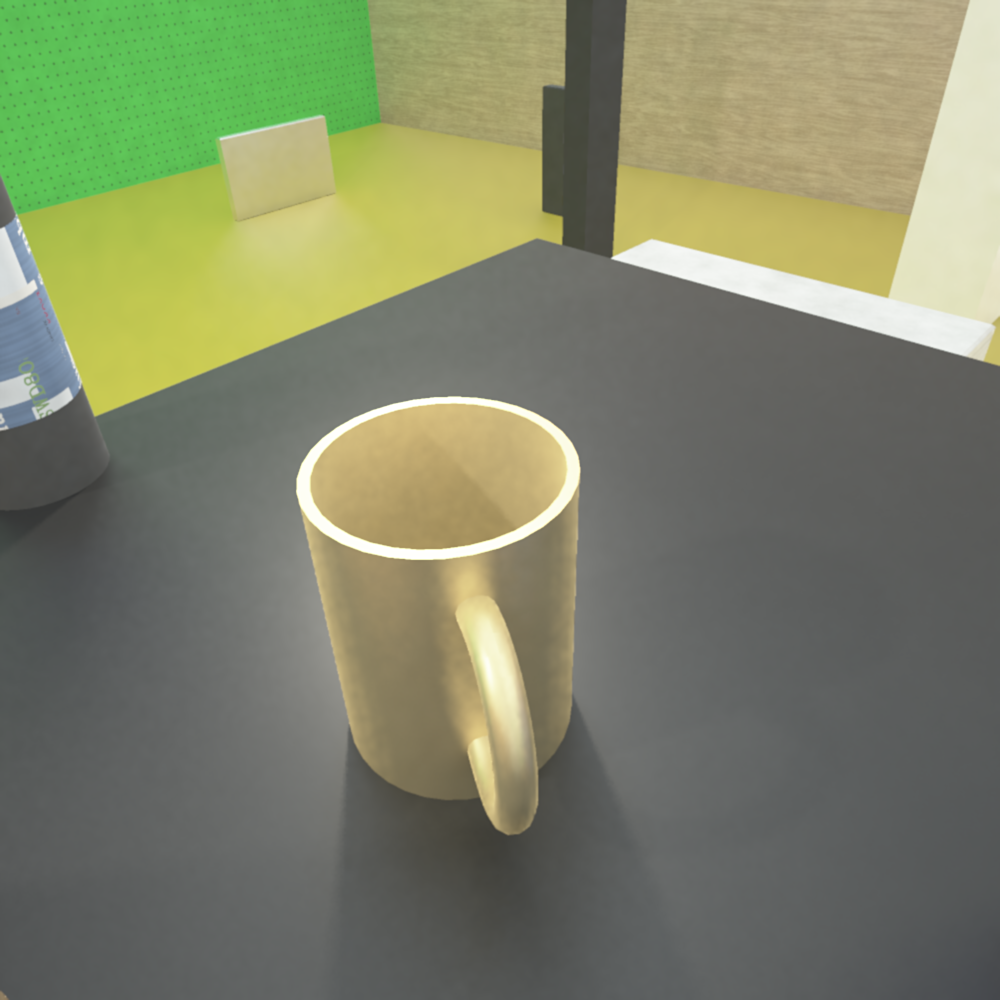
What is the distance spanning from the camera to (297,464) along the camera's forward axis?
376 millimetres

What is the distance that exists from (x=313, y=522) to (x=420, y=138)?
4.35 m

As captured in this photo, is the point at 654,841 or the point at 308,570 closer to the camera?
the point at 654,841

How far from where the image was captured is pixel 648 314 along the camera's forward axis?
0.50 metres

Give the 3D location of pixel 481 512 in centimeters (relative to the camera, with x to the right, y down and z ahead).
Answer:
(-0.6, 0.4, 25.5)

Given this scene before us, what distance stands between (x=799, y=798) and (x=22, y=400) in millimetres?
326

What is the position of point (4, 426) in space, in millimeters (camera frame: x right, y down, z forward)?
(-205, -30, 330)

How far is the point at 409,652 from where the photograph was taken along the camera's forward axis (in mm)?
196

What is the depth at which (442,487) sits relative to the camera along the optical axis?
250 millimetres

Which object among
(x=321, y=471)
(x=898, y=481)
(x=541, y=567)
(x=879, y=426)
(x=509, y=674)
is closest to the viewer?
(x=509, y=674)

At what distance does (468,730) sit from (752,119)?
11.237 feet

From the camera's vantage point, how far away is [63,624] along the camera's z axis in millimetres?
295

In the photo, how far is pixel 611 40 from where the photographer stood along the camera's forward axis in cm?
209.6

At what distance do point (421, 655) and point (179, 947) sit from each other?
0.319 ft

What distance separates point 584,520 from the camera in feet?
1.10

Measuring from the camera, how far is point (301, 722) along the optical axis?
25.6 centimetres

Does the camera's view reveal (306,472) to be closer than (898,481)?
Yes
